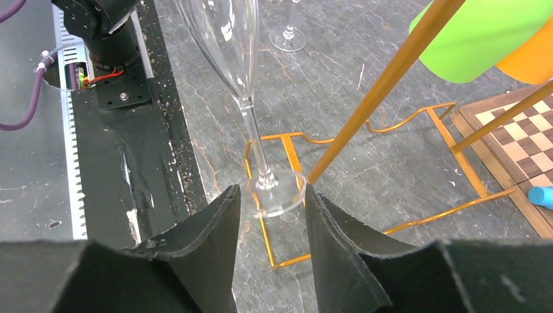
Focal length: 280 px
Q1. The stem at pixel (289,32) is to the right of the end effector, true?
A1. Yes

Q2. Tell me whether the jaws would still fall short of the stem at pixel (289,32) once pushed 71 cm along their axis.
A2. No

